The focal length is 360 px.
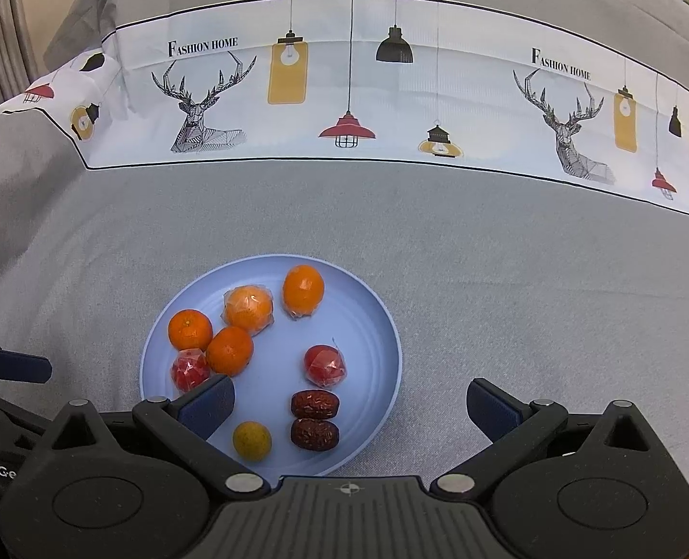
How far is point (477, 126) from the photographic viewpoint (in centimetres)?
50.2

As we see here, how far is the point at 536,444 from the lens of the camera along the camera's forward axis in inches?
2.59

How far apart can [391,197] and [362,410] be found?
0.849ft

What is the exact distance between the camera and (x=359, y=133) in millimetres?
501

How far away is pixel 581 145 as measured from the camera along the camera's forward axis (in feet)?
1.614

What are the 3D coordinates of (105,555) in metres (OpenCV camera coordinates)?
(-0.035, 0.039, 0.031)

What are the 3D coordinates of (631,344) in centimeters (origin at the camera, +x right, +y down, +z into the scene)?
(28.9, 6.2, 27.1)

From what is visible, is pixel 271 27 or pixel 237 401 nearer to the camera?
pixel 237 401

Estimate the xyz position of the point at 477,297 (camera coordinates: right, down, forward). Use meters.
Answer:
(0.122, 0.016, 0.315)

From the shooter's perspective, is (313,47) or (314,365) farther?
(313,47)

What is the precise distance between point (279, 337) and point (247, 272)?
0.232 feet

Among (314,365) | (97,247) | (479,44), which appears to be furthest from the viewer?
(479,44)

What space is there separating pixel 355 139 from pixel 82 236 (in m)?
0.402

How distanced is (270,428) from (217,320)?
10.7cm

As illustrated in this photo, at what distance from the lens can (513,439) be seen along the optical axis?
6.9 cm

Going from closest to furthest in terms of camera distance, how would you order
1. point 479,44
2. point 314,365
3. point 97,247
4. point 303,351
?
point 314,365, point 303,351, point 97,247, point 479,44

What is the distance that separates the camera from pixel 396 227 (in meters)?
0.377

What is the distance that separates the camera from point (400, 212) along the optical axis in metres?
0.395

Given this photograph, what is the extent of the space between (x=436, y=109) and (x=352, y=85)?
0.135 meters

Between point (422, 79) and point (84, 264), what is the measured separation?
1.768 feet

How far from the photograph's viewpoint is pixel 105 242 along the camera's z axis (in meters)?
0.367

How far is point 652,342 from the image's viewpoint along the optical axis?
0.889 feet
